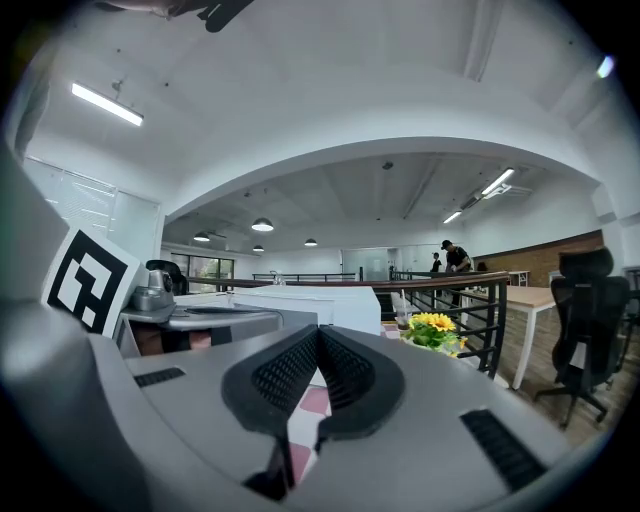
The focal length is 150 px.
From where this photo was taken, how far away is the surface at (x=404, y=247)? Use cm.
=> 477.5cm.
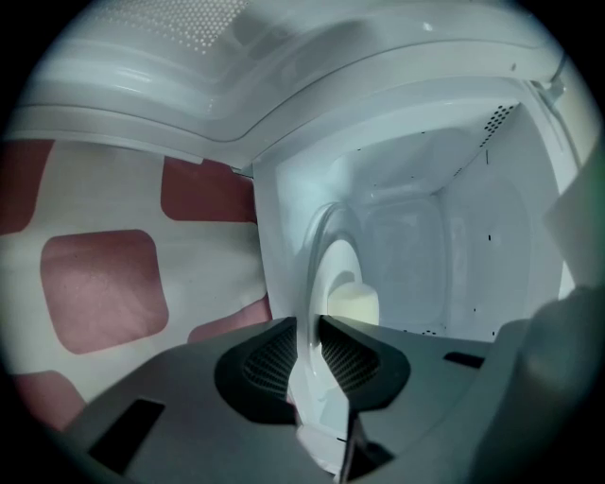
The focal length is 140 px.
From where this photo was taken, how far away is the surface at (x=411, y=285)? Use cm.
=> 25.5cm.
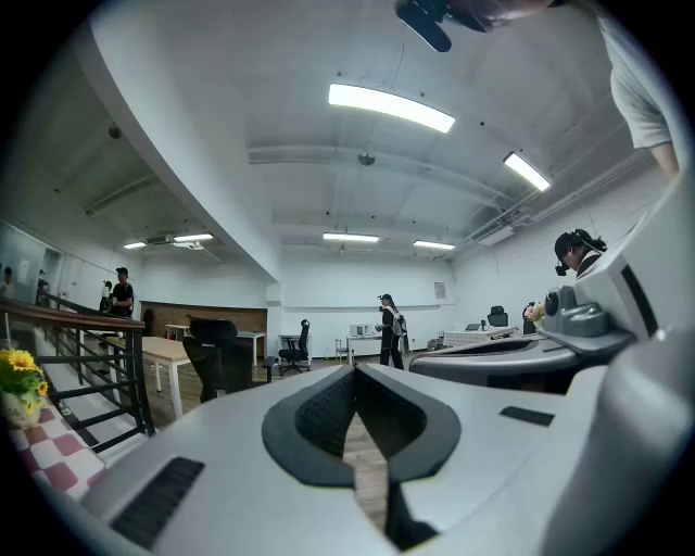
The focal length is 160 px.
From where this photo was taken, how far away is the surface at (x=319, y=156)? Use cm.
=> 194.5cm.
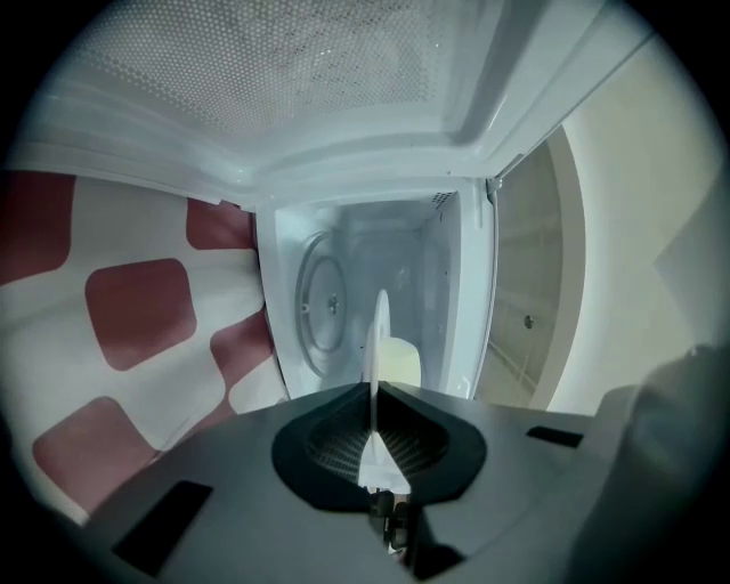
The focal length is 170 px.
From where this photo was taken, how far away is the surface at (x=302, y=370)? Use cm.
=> 20.9cm.
